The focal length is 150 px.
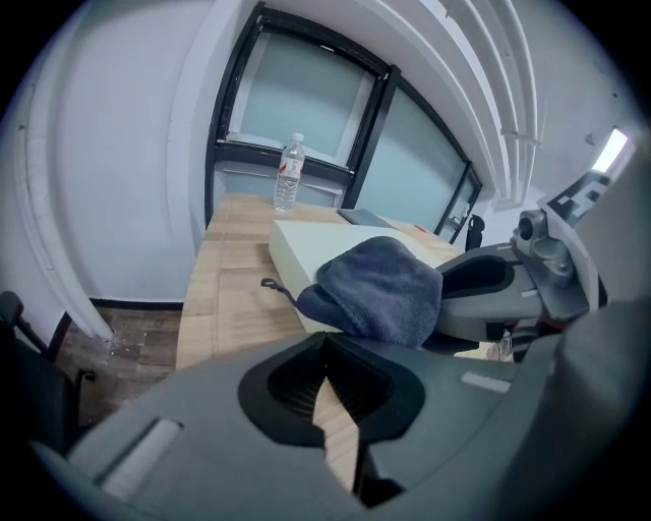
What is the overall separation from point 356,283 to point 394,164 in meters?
1.394

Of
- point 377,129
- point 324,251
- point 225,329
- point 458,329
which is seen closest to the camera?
point 458,329

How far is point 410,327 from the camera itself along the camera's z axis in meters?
0.082

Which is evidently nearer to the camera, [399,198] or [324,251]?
[324,251]

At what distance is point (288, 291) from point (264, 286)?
33mm

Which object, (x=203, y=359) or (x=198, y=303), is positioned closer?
(x=203, y=359)

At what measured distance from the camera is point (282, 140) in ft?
2.476

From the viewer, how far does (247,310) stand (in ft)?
0.501

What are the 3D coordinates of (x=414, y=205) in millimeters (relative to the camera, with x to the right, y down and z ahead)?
(974, -581, 1489)

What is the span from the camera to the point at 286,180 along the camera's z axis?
404mm

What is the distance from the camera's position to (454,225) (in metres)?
2.212

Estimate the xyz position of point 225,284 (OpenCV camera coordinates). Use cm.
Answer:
(-12.4, 3.3, 17.1)

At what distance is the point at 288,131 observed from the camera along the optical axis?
0.737 meters

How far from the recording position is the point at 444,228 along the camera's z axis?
82.29 inches

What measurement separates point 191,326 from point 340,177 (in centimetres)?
108.7

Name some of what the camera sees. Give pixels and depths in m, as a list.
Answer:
- board [315,244]: 0.192 m
- cloth [382,285]: 0.108 m

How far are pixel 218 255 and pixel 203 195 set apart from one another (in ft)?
2.408

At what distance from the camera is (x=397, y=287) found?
4.09 inches
